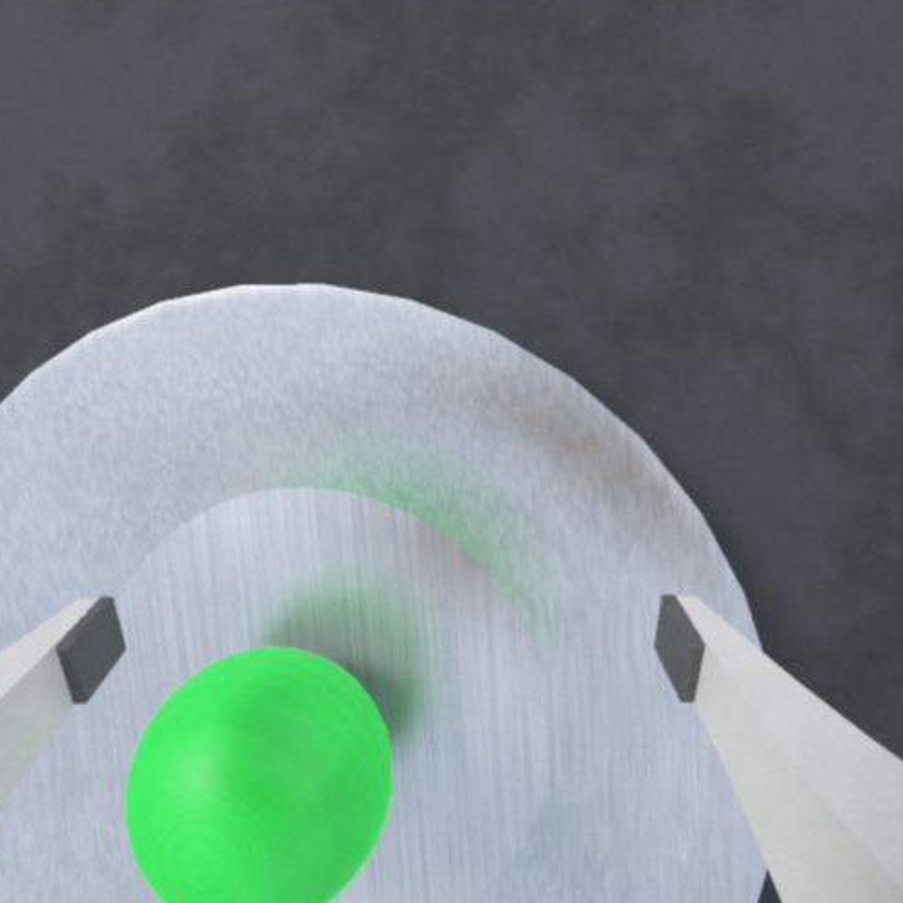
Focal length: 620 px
Prompt: Is the separation between the plate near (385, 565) and the tool tip below 3.9 in? Yes or no?
Response: yes

Prompt: Tell me whether pixel (157, 181) or pixel (235, 690) is closer to the end effector's fingertips. Tell me briefly.
Response: Nearer: pixel (235, 690)

Prompt: What left-right and up-down translation of the end effector aligns it with the ball, leaving depth alone? Answer in a sentence.
Response: The move is 1.0 in left and 1.4 in down.

